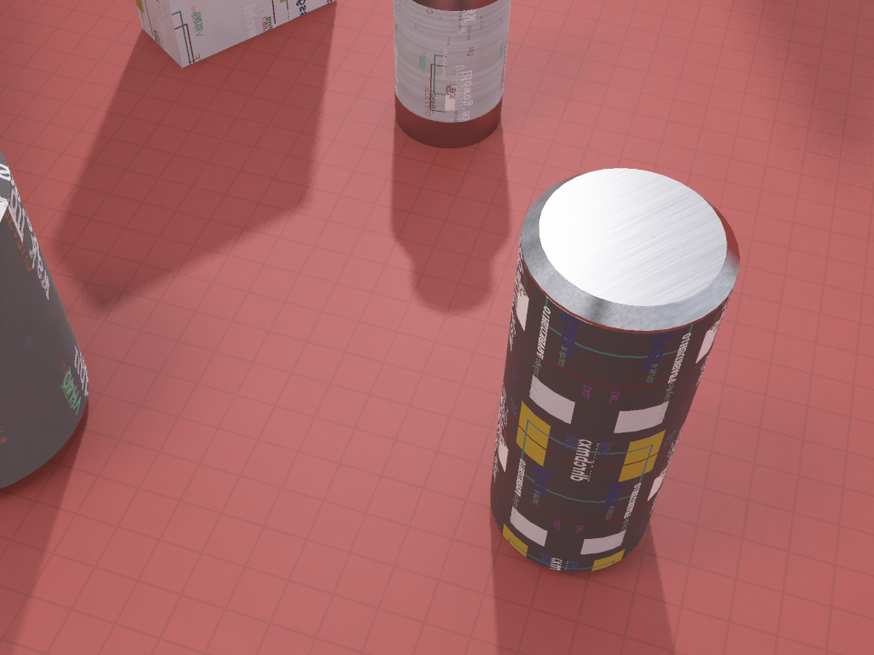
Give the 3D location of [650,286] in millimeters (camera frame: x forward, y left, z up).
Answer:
(253, -49, 9)

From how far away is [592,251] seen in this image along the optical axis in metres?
0.26

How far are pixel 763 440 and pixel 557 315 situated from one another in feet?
0.53

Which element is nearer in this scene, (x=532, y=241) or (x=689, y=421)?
(x=532, y=241)

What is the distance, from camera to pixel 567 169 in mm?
469

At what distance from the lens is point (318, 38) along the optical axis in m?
0.52

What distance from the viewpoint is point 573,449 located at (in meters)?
0.29

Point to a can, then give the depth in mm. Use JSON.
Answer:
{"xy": [603, 360], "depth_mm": 261}

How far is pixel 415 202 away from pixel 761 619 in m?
0.21

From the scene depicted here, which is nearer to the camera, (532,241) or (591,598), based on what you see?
(532,241)

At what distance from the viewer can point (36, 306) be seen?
33.3cm

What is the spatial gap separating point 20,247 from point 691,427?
23.1 cm

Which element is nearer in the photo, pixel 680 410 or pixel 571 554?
pixel 680 410

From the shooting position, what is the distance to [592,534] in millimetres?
329

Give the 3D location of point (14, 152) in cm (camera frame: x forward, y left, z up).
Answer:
(46.8, 18.0, 7.5)

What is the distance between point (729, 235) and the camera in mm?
265

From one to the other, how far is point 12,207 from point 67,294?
0.372ft

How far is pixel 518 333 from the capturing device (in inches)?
11.09
